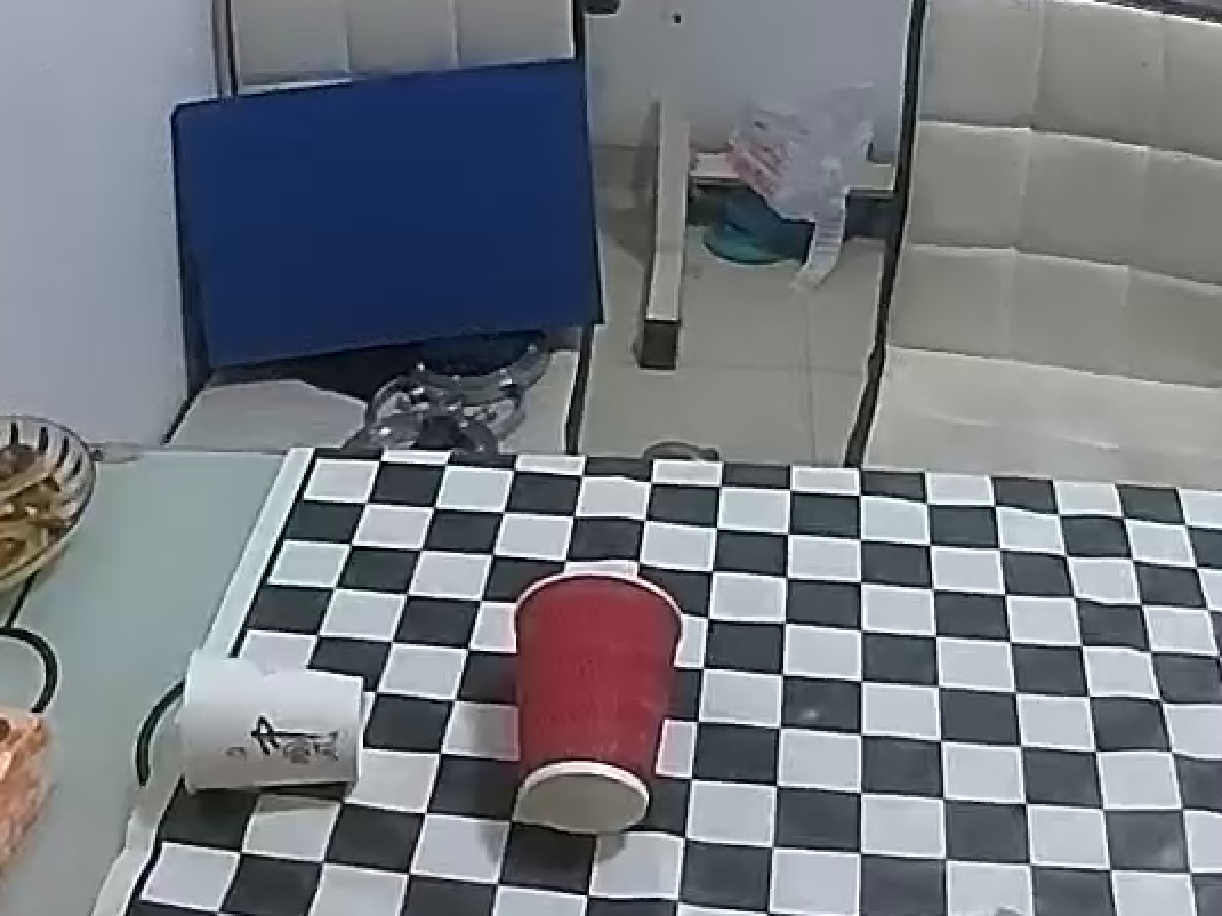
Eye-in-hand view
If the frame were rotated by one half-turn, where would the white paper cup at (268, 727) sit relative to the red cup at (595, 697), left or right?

Right

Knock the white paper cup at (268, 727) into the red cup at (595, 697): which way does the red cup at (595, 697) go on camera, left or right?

Right

